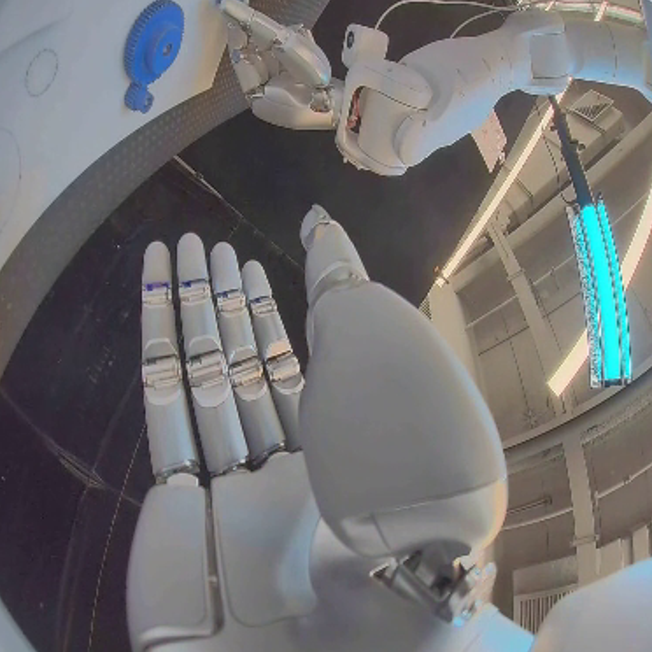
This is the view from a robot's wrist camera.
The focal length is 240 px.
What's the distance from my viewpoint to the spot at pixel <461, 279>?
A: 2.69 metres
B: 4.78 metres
A
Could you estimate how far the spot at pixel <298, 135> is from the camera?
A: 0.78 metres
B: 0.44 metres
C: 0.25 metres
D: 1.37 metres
A
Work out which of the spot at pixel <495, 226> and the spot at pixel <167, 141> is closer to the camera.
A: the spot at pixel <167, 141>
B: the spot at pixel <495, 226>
A
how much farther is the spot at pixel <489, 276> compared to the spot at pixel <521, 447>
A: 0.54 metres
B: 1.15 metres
B
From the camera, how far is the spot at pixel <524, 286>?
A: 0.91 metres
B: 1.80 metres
B
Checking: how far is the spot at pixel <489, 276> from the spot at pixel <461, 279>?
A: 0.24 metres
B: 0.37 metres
B
